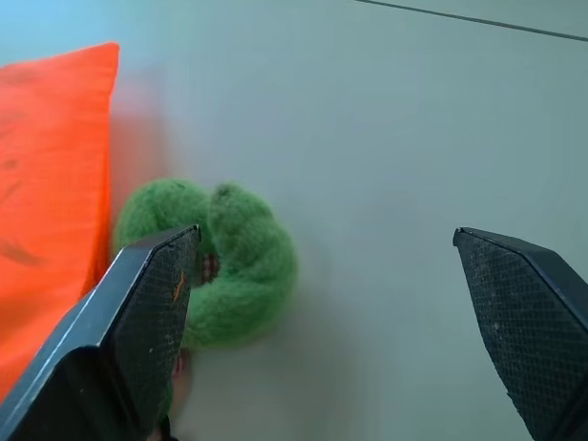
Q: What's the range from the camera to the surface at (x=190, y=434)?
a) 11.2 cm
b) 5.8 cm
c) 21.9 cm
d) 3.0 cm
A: a
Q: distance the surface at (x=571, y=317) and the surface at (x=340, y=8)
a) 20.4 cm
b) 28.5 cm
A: a
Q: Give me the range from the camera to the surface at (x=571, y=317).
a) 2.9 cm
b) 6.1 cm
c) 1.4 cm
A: b
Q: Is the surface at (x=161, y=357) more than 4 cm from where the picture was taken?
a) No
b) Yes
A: b
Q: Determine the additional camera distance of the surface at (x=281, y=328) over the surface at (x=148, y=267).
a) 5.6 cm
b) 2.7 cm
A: a
